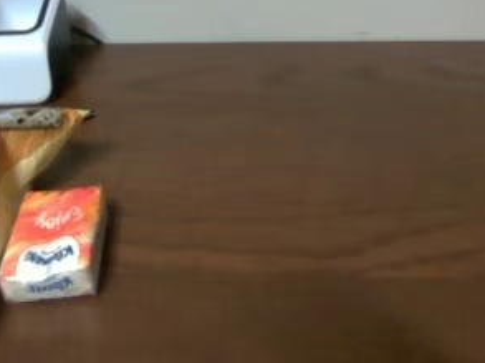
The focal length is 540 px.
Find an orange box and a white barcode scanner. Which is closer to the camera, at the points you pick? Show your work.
Orange box: pixel (50, 269), depth ≈ 29.2 cm
White barcode scanner: pixel (12, 40), depth ≈ 48.1 cm
Depths: 29.2 < 48.1
Answer: orange box
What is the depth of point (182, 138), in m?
0.445
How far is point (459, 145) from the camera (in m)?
0.421
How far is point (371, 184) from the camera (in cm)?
38.3
